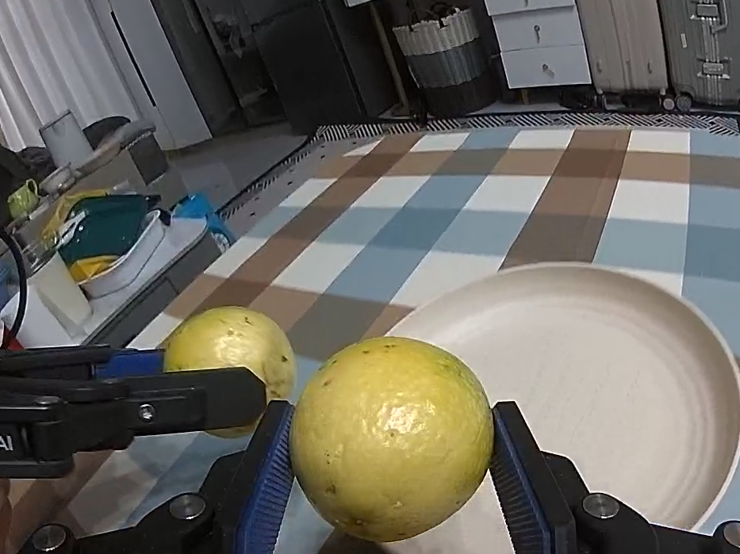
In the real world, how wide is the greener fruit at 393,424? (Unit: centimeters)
4.5 centimeters
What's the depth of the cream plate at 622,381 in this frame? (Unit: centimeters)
22.9 centimeters
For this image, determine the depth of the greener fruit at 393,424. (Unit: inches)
3.7 inches
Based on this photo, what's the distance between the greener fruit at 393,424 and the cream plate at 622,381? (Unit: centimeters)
17.9 centimeters
